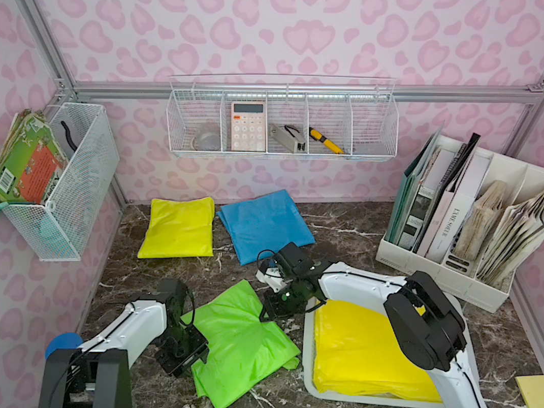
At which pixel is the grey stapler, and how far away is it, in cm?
(293, 140), 90.8 cm
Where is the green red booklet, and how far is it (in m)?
(32, 158), 0.748 m
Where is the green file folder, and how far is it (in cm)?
(411, 180), 85.8 cm
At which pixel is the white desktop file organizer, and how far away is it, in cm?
(464, 215), 90.7 cm
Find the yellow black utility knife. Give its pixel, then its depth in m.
(315, 133), 1.014 m
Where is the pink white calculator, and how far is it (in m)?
(248, 116), 0.966 m
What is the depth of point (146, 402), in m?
0.846
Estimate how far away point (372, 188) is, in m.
1.246
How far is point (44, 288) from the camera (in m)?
0.903
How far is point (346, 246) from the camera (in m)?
1.117
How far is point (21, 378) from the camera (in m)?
0.813
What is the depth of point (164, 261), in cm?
109.2
